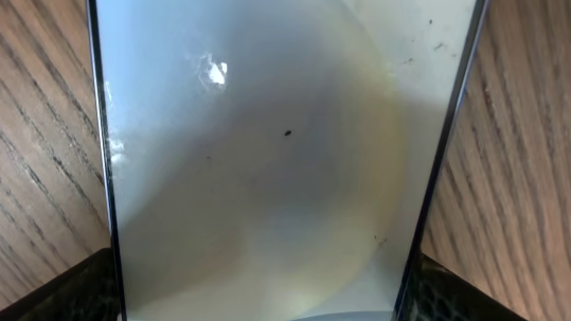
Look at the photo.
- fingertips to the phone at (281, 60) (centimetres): 6
